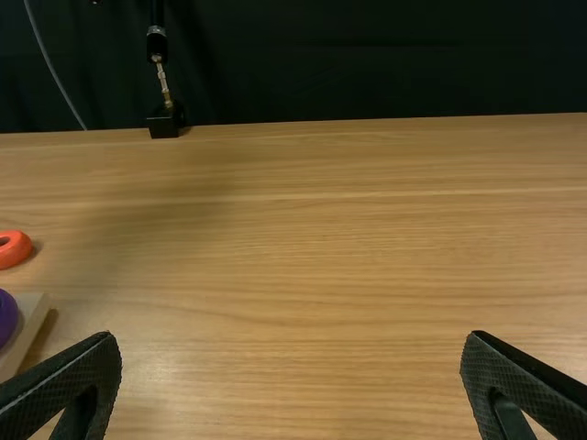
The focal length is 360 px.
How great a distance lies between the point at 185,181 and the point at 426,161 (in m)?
0.317

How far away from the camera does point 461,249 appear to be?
0.331 m

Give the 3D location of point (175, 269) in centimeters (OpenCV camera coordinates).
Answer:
(-10.5, 4.4, 33.3)

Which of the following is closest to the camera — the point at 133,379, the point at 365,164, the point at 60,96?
the point at 133,379

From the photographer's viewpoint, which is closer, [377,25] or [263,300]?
[263,300]

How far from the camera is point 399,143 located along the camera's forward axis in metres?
0.517

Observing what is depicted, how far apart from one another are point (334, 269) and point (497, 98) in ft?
1.798

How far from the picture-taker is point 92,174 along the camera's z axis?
494mm

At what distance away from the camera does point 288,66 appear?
0.656 meters

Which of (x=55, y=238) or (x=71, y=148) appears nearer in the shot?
(x=55, y=238)

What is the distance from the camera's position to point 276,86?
678mm

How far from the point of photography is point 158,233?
1.239 ft

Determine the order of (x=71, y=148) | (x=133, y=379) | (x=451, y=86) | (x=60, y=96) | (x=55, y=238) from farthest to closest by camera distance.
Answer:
(x=60, y=96), (x=451, y=86), (x=71, y=148), (x=55, y=238), (x=133, y=379)

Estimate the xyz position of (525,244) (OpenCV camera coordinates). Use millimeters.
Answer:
(224, 21, 332)

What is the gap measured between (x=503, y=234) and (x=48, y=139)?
69.0 cm

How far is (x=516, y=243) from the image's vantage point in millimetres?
334

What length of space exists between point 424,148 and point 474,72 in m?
0.252

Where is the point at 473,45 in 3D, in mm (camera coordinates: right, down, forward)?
(320, -304, 605)

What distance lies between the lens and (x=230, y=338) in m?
0.268

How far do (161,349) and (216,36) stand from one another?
0.571 metres

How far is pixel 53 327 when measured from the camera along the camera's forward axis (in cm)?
28.5

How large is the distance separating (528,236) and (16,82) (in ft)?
2.996

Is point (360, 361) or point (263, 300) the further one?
point (263, 300)
